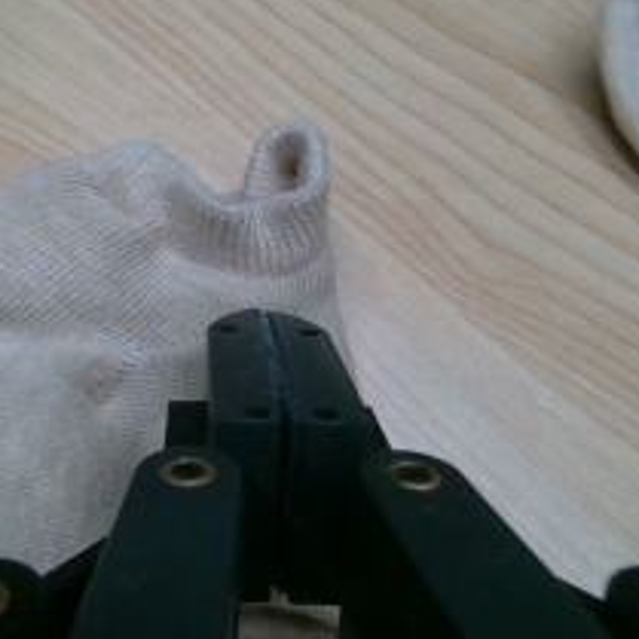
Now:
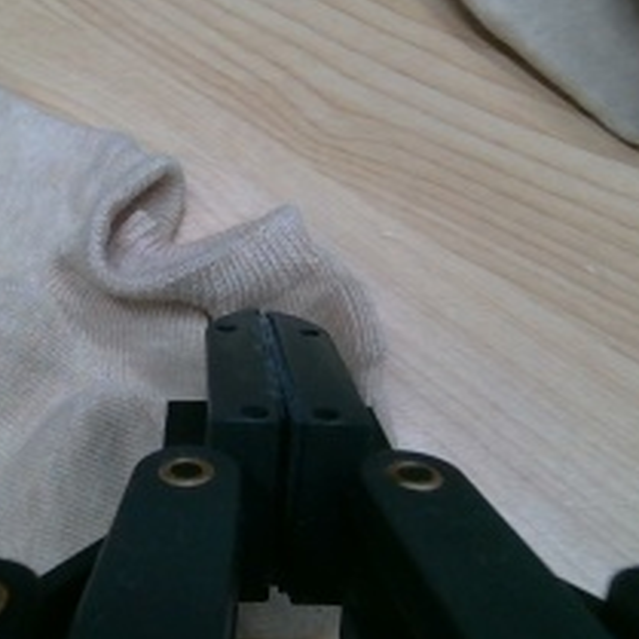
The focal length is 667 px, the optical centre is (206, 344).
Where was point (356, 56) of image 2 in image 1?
[504, 181]
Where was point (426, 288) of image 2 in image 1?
[583, 475]
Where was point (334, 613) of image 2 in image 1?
on the gripper
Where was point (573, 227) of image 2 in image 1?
out of view
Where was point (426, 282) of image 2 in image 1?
[583, 467]
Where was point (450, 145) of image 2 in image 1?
[607, 300]
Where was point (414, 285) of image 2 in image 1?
[570, 470]
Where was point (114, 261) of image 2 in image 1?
hidden
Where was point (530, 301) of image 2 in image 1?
out of view
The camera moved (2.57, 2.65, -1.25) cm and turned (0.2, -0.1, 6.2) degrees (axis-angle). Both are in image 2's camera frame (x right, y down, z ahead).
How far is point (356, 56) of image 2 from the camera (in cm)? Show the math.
Same point in image 1: (504, 181)
Lens distortion: small
Without the rotation = (504, 181) rotated by (-0.2, 0.1, -6.2) degrees = (486, 152)
Shift in x = 486 - 356 = 130 px
Pixels from centre = 486 - 206 = 280 px
Depth = (focal length · move right - pixels from centre · move ahead) / shift = (667 · 2.57 - 280 · (-1.25)) / 130 = (1714.19 - (-350)) / 130 = 2064.19 / 130 = 15.9 cm
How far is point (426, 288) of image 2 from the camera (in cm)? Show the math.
Same point in image 1: (583, 475)
Lens distortion: small
Without the rotation = (583, 475) rotated by (-0.2, 0.1, -6.2) degrees = (597, 436)
Shift in x = 597 - 426 = 171 px
Pixels from centre = 597 - 206 = 391 px
Depth = (focal length · move right - pixels from centre · move ahead) / shift = (667 · 2.57 - 391 · (-1.25)) / 171 = (1714.19 - (-488.75)) / 171 = 2202.94 / 171 = 12.9 cm
